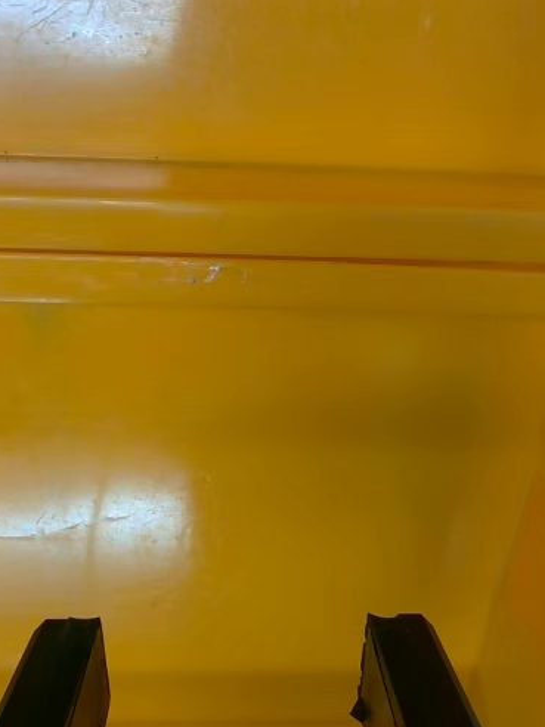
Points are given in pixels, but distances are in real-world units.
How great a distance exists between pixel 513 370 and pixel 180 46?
0.615ft

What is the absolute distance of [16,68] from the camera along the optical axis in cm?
19.6

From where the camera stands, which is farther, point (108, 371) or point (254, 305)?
point (108, 371)

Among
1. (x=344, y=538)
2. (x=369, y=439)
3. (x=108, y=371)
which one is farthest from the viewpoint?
(x=344, y=538)

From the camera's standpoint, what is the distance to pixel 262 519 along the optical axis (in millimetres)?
278

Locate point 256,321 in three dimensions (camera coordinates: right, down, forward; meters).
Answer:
(-0.007, -0.017, 0.240)

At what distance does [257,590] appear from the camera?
0.294 meters

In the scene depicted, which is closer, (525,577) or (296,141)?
(296,141)

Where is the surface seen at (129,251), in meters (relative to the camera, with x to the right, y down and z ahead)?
(-0.040, -0.031, 0.162)

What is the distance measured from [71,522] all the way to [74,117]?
17.7 centimetres

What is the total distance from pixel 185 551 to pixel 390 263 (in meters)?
0.181

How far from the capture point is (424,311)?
17.6cm

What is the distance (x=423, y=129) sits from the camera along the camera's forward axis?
0.217 m

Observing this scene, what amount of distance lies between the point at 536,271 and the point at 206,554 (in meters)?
0.196

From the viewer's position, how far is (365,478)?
274 millimetres

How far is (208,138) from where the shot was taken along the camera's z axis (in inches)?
8.30

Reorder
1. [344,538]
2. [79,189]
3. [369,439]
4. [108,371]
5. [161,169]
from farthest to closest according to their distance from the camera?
[344,538]
[369,439]
[108,371]
[161,169]
[79,189]

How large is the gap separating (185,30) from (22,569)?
0.248 metres

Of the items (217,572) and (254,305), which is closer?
(254,305)

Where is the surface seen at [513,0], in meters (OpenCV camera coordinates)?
(0.083, -0.126, 0.203)

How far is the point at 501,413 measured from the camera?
0.267 meters

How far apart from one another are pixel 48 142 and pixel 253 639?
0.258 metres

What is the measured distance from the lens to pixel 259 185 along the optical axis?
0.185m
